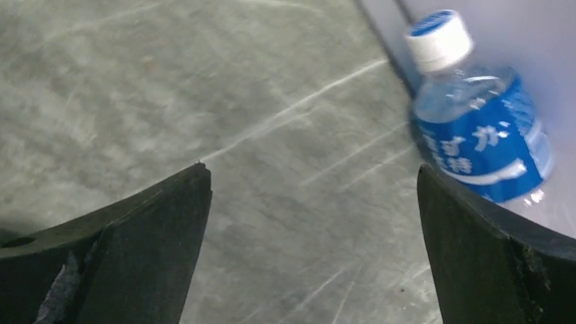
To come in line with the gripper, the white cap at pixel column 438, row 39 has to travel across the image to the left.
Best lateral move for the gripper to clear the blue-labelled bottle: left.
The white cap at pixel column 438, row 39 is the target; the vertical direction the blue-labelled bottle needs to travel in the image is up.
